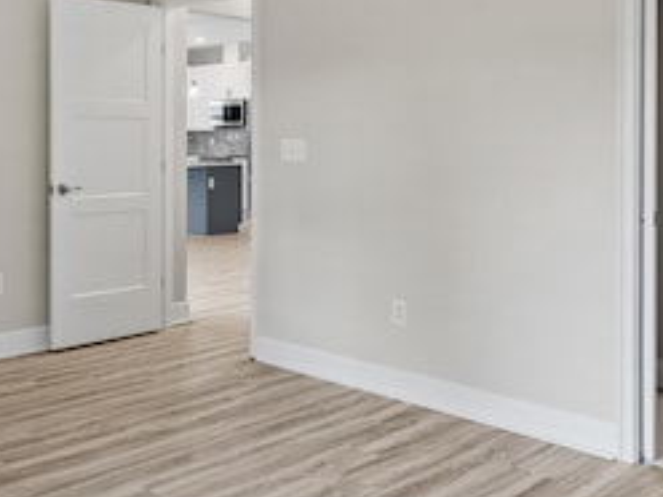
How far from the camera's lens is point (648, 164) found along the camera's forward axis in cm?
377

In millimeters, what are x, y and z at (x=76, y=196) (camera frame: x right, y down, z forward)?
(-1568, -316, 5170)

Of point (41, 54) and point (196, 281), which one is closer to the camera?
point (41, 54)

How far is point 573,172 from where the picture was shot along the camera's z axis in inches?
154

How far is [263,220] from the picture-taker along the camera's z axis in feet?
16.6

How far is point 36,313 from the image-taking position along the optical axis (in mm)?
5157

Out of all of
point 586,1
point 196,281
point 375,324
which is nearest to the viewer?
point 586,1

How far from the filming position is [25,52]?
4.93 m

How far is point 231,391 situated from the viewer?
4.56 meters

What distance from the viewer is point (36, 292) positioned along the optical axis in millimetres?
5147

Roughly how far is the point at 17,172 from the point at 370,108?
2.12 meters

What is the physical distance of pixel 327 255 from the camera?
4.82m

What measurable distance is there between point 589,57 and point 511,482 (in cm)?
173

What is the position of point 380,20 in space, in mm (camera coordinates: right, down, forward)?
(236, -1168, 4462)

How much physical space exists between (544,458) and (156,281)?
2.79 metres

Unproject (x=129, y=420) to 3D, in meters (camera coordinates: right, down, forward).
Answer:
(-0.94, 0.79, 4.01)

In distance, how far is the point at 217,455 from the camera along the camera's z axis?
3.66 m

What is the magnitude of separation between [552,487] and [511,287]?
0.92 m

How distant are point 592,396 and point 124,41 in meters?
3.34

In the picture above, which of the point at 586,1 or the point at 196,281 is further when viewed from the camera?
the point at 196,281

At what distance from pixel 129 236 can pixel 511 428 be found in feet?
8.52

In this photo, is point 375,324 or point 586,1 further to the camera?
point 375,324

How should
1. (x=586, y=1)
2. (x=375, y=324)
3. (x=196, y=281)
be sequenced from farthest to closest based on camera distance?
(x=196, y=281) > (x=375, y=324) > (x=586, y=1)
